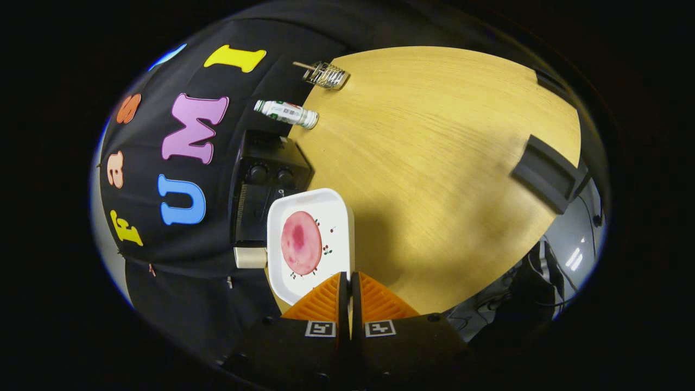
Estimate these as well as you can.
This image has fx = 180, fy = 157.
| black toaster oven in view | yes |
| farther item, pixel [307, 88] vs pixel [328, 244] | pixel [307, 88] |
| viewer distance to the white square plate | 18 cm |
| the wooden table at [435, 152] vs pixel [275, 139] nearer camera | the wooden table at [435, 152] |
